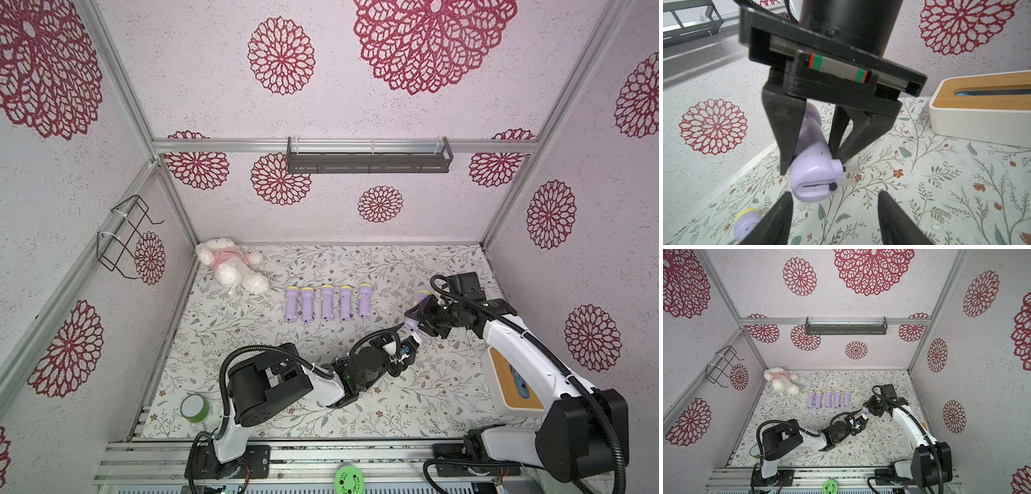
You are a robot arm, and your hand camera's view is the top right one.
1. how far is the flashlight @ (814,178) off the gripper centerline, left or right (inches)?
left: 0.6 inches
2. Would the box @ (972,122) remain out ahead of the end effector after it moves 9.3 inches forward?
no
3. What lateral correction lines the TCP up with the box @ (972,122) (inches)?
right: 8.8 inches
4. Along the approach axis only, how far from the fingertips to the flashlight @ (814,178) (inches)?
~0.2 inches
5. Up or down, and how much, to bring the fingers in line with the flashlight @ (814,178) in the wrist camera picture (inches)?
up: 0.4 inches
